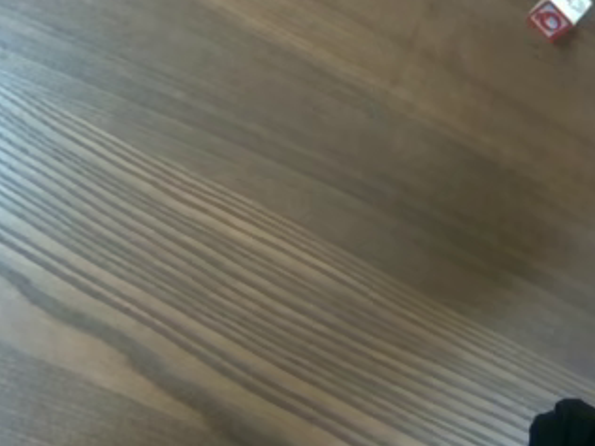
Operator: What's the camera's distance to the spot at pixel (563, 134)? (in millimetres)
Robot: Depth: 507 millimetres.
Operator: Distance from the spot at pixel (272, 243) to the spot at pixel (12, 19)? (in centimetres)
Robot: Somewhere around 23.4 centimetres.
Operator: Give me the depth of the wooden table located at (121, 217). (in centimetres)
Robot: Somewhere near 39.7 centimetres.
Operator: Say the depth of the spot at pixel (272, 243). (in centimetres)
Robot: The camera is 42.2 centimetres from the spot at pixel (272, 243).
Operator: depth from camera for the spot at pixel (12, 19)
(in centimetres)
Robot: It's roughly 40.1 centimetres from the lens.
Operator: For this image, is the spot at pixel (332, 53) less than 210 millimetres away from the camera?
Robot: no
